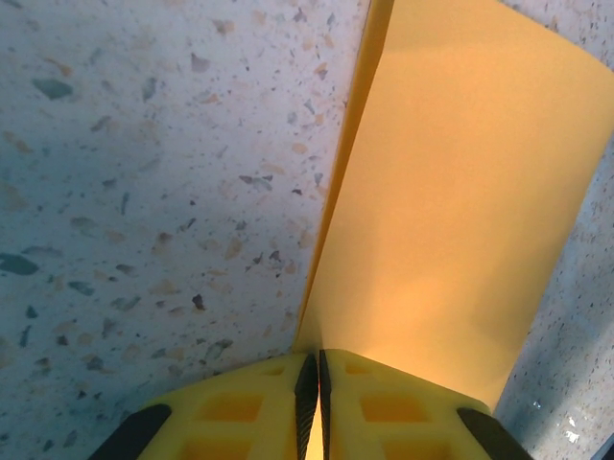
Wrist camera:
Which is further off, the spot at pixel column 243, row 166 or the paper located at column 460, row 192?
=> I'd go with the paper located at column 460, row 192.
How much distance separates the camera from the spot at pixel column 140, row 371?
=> Approximately 7.0 cm.
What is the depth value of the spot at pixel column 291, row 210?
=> It's roughly 7.8 cm from the lens.
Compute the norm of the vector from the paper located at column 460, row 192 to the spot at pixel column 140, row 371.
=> Just about 9.0 cm.
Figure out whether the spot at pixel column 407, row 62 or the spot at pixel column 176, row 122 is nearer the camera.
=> The spot at pixel column 176, row 122.
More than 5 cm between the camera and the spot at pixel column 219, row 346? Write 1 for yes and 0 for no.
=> 1
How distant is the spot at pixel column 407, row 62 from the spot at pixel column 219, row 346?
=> About 7.4 cm, straight-line.
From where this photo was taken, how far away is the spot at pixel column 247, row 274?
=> Roughly 7.6 cm from the viewpoint.
